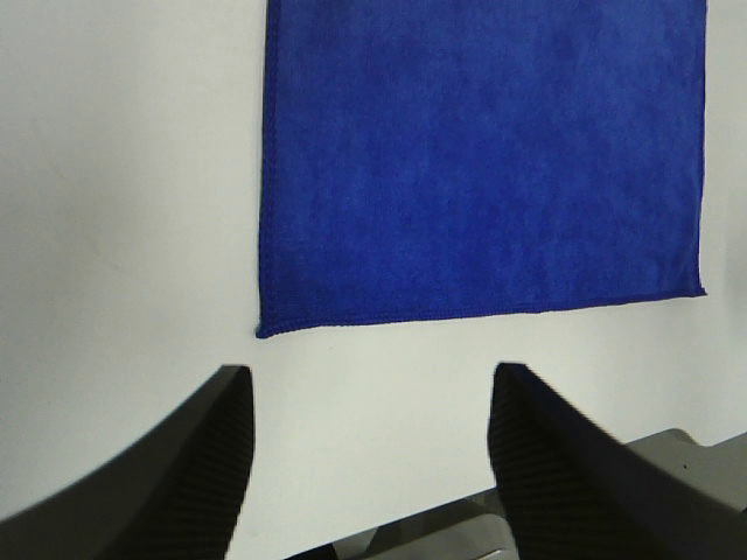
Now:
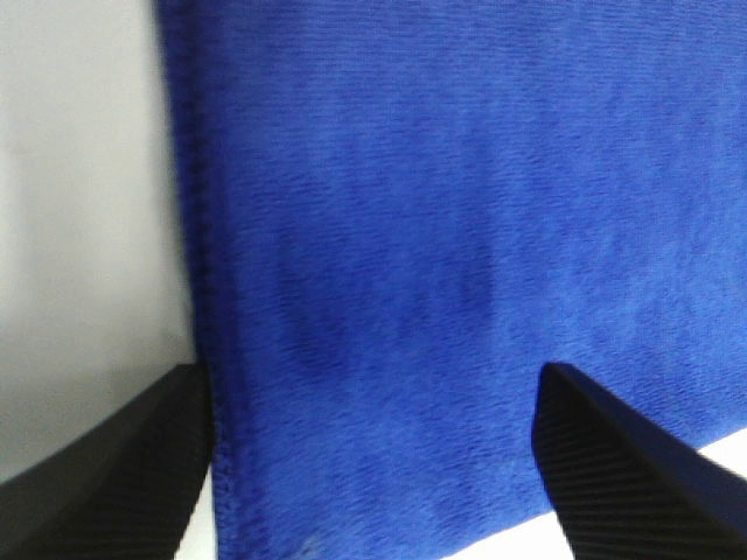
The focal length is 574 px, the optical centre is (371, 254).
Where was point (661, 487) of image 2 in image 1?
on the gripper
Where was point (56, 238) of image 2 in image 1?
out of view
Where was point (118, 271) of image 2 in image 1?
out of view
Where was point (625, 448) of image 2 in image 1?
on the gripper
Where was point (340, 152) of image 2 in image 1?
out of view
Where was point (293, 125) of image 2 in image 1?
out of view
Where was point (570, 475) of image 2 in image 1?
on the gripper
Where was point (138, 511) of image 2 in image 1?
on the gripper
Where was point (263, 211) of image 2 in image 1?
out of view
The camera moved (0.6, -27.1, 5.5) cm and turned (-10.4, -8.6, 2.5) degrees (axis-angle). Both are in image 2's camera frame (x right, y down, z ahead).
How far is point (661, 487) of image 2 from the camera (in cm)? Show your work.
In image 1: it moves with the camera, so can't triangulate
Depth by eye ≈ 7.5 cm
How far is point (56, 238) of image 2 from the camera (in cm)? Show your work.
In image 1: out of view, so can't triangulate
Depth by eye ≈ 10.6 cm
